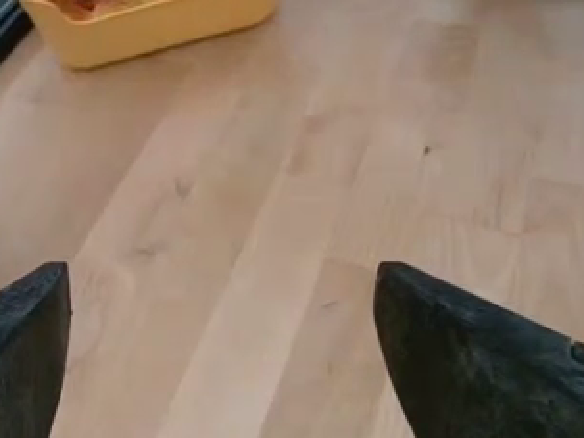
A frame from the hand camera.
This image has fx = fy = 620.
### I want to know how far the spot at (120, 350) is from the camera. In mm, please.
I'd say 329 mm.

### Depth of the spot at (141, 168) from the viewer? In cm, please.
Approximately 40.0 cm.

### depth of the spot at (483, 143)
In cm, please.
Around 40.4 cm.

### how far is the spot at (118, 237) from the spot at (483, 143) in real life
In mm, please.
Around 230 mm, point to point.

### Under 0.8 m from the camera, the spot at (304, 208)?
Yes.

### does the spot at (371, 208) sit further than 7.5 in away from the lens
Yes.

